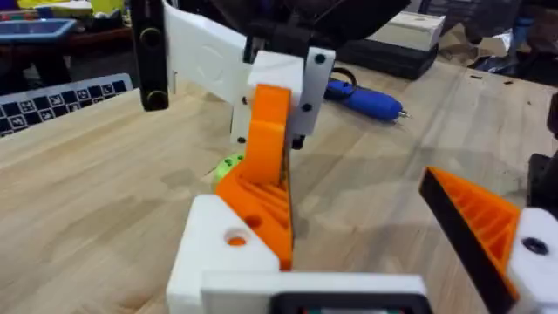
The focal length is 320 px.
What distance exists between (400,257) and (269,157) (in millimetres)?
261

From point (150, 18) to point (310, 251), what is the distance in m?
0.277

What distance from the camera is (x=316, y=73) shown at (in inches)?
8.90

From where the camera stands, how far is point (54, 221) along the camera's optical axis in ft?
1.212

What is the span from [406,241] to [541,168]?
0.271 metres

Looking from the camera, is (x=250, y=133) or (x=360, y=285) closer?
(x=360, y=285)

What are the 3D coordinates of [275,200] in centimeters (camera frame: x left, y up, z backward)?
(0.0, -1.9, -15.3)

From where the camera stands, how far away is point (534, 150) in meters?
0.534

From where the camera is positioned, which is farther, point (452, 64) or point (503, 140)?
point (452, 64)

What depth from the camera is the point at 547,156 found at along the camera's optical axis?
0.499 metres

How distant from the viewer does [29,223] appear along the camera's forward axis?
36.5 cm

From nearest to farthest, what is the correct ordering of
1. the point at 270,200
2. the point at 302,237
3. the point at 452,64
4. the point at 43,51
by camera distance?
the point at 270,200
the point at 302,237
the point at 452,64
the point at 43,51

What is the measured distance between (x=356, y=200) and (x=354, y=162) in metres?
0.083

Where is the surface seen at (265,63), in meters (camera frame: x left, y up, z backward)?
(0.007, 0.062, -0.202)

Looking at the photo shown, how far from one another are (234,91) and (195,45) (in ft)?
0.171

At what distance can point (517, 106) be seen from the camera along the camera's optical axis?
669mm

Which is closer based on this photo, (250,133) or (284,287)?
(284,287)

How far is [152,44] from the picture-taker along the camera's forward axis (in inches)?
11.26

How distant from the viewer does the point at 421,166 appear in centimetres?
48.6

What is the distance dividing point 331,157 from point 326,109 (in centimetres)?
16.1

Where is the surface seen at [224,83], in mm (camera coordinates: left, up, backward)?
(44, 65, -269)

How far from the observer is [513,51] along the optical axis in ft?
4.062

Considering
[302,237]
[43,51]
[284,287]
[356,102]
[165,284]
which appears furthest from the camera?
[43,51]
